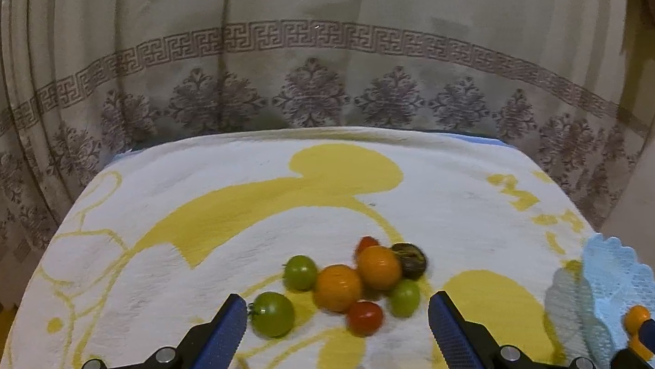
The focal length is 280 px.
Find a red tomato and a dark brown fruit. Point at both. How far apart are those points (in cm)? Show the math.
Red tomato: pixel (364, 317), depth ≈ 20.7 cm
Dark brown fruit: pixel (413, 261), depth ≈ 24.9 cm
Gap in the image plane ≈ 6.1 cm
Depth gap = 24.9 - 20.7 = 4.2 cm
Straight-line distance = √(gap in the image plane² + depth gap²) = √(6.1² + 4.2²) = 7.4 cm
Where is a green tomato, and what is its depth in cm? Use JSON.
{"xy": [272, 311], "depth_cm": 19.9}
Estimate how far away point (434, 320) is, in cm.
11.0
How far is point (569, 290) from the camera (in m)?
0.238
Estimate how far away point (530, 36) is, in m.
0.398
